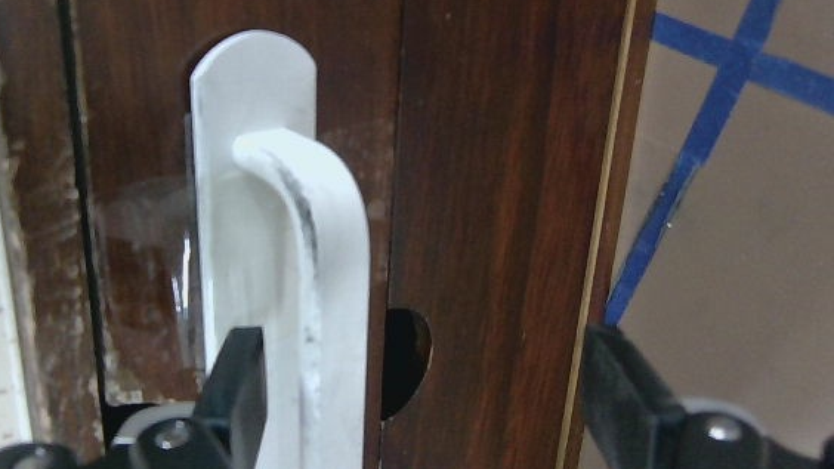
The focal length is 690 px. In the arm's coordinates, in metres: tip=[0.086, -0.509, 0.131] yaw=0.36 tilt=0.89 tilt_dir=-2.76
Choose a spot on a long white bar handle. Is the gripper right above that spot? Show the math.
Long white bar handle: pixel (303, 249)
Going straight down, the gripper lands at: (421, 348)
Gap right in the picture ~ 0.002 m
Gap up in the picture ~ 0.030 m
Picture right, in the arm's axes = (cos(yaw), sin(yaw)) = (cos(0.36), sin(0.36)) = (0.936, 0.352)
Picture up, in the arm's axes = (-sin(yaw), cos(yaw)) = (-0.352, 0.936)
Move = gap right * picture right + gap up * picture up = 0.002 * (0.936, 0.352) + 0.030 * (-0.352, 0.936) = (-0.009, 0.029) m
Target = tip + move = (0.086, -0.509) + (-0.009, 0.029) = (0.077, -0.480) m
Length of the move = sqrt((-0.009)**2 + 0.029**2) = 0.030 m
Lined up (within 0.02 m)? 0.030 >= 0.02, so no
